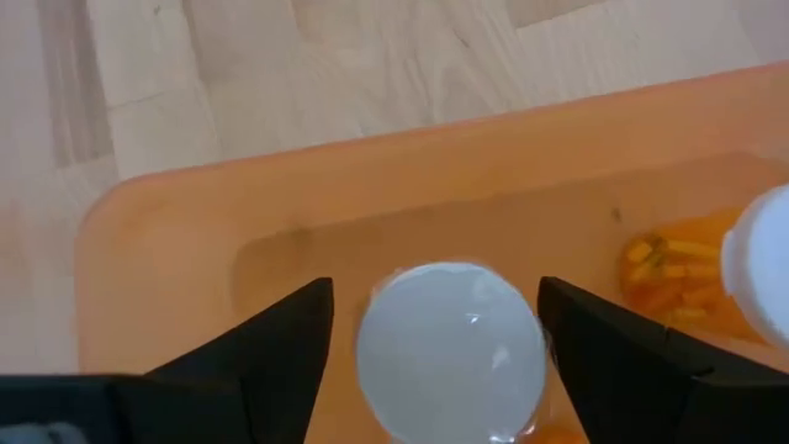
Compared with the jaws, the orange bin at pixel (186, 210) is off to the left.
The estimated depth of the orange bin at pixel (186, 210) from the camera is 17.0 centimeters.
